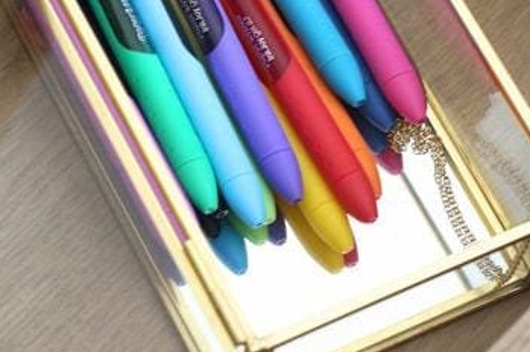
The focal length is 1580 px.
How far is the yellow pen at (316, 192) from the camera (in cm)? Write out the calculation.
Edges: (269, 95), (343, 264)
Actual span parallel to the image plane ≈ 5.6 cm
Span in pixels = √((343 − 269)² + (264 − 95)²) = 184 px
Distance from the camera = focal length × actual span / span in pixels = 1580 × 5.6 / 184 = 48.1 cm
